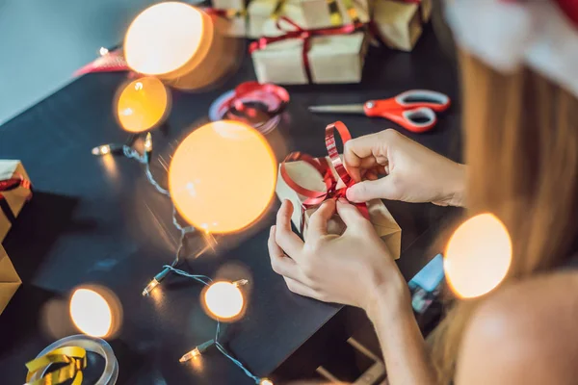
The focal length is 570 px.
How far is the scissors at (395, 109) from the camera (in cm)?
83.0
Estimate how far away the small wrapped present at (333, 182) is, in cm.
70.1
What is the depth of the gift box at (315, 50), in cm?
90.2
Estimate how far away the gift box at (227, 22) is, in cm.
101.8
